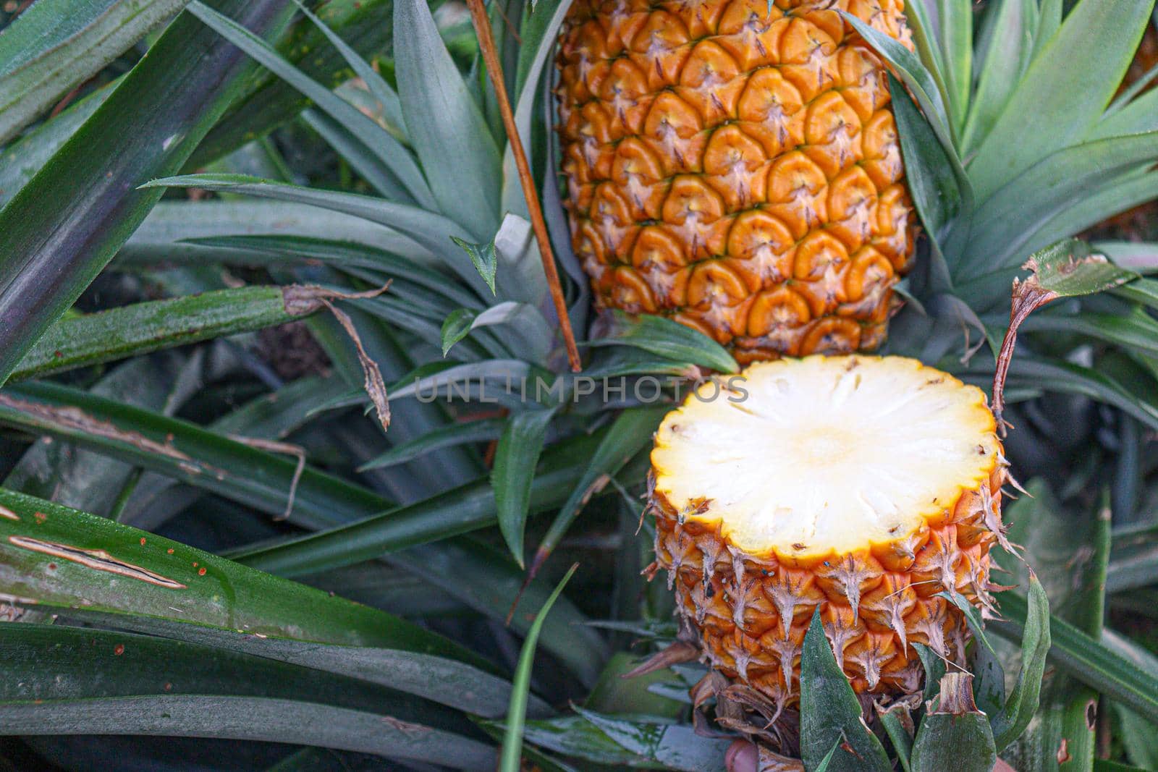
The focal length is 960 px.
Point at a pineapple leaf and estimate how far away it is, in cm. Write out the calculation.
Position in the image: (420, 519)
Endpoints: (239, 561), (603, 435)
Size in pixels = sqrt((603 - 239)^2 + (561 - 435)^2) = 385 px
Actual size: about 15.3 cm
Depth = focal length * actual size / size in pixels = 960 * 15.3 / 385 = 38.2 cm
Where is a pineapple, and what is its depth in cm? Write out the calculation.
Position in the image: (827, 515)
Endpoints: (667, 571), (1004, 459)
Size in pixels = sqrt((1004 - 667)^2 + (571 - 459)^2) = 355 px
Actual size: about 11.5 cm
Depth = focal length * actual size / size in pixels = 960 * 11.5 / 355 = 31.1 cm
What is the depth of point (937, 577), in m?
0.297
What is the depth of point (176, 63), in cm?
34.7
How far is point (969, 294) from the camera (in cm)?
39.1
